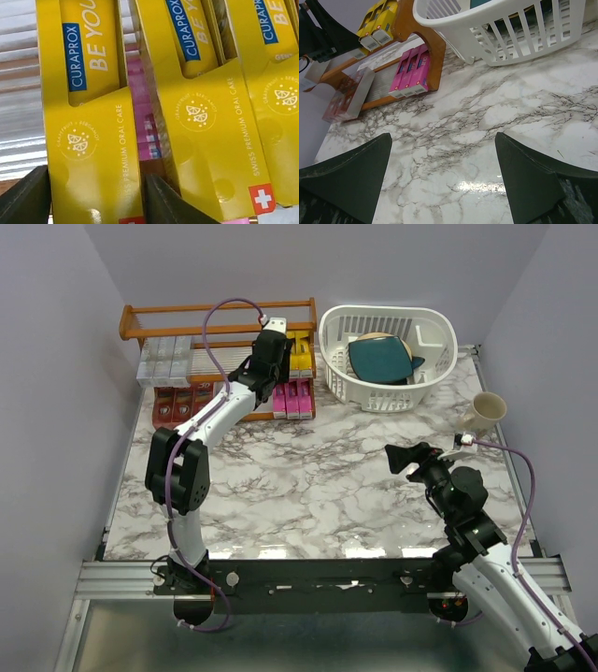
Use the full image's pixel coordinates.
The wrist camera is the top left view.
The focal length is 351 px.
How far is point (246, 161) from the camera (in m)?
0.132
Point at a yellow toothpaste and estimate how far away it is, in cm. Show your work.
Location: (91, 115)
Opposite edges: (42, 96), (129, 89)
Size in the image = √((129 − 42)² + (96 − 89)²) = 87 px
True size ≈ 3.5 cm
Depth = focal length × true size / size in the image = 351 × 3.5 / 87 = 14.1 cm
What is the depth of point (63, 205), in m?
0.132
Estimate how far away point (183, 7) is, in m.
0.152
